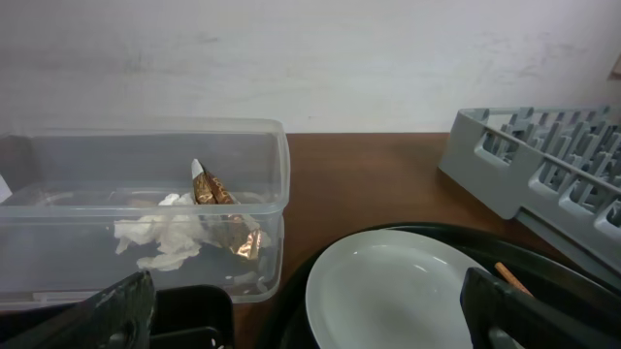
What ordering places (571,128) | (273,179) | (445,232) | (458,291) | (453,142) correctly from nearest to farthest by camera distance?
(458,291) < (445,232) < (273,179) < (453,142) < (571,128)

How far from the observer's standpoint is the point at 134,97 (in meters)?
0.55

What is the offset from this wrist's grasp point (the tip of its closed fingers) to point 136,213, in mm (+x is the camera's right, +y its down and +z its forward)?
(-125, -6, 131)

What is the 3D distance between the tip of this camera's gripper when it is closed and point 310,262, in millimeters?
217

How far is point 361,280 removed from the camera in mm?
308

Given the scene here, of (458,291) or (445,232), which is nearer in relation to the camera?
(458,291)

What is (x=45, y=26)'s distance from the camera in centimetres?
47.6

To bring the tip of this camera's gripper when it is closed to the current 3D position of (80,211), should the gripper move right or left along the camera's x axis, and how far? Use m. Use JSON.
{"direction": "left", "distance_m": 0.162}

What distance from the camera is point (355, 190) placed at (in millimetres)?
466

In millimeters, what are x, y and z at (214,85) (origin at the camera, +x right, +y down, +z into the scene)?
(-172, -160, 563)

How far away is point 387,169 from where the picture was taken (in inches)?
20.93

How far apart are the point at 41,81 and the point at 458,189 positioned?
694mm

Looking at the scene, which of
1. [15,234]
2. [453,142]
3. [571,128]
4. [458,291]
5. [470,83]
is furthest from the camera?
[470,83]

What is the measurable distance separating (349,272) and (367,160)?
0.28m

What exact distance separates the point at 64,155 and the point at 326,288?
35.6 cm

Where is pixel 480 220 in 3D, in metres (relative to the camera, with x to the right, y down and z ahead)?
(0.228, 0.061, 0.421)

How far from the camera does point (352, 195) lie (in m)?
0.46

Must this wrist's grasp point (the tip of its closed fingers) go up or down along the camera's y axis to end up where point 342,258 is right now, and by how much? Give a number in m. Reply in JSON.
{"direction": "down", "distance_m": 0.050}

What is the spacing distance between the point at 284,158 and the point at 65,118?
472 millimetres

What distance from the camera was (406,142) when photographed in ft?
2.08

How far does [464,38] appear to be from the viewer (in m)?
0.60

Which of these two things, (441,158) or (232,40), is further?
(441,158)

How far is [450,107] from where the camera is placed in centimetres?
67.3

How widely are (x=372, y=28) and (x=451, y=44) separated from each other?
0.549 ft

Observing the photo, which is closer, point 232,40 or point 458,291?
point 458,291

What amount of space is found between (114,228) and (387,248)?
10.09 inches

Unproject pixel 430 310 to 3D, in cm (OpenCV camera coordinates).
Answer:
(10.9, 12.4, 28.6)
